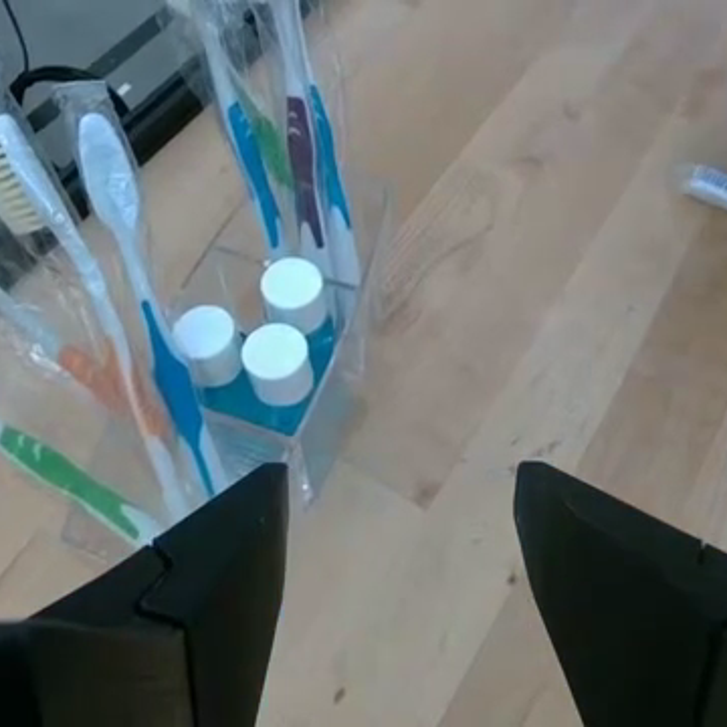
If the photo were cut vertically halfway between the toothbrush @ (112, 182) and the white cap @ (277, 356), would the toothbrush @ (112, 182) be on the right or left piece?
Left.

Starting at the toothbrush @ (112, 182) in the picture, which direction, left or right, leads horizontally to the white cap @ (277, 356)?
Right.

